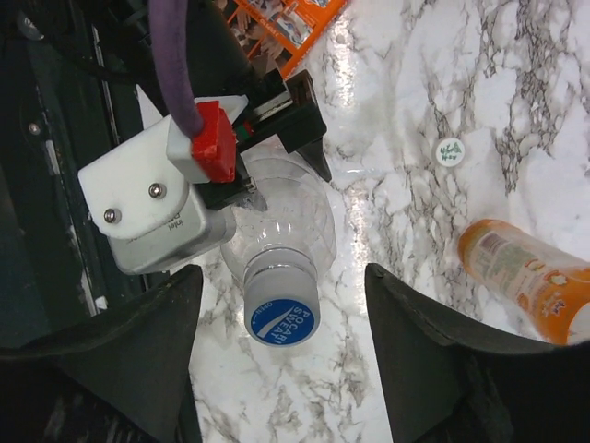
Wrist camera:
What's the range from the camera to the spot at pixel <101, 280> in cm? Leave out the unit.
42.3
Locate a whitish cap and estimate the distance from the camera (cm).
<449, 150>, 36.1 centimeters
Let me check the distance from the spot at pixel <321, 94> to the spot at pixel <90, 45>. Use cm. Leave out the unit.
23.7
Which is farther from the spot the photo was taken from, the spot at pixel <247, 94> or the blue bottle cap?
spot at pixel <247, 94>
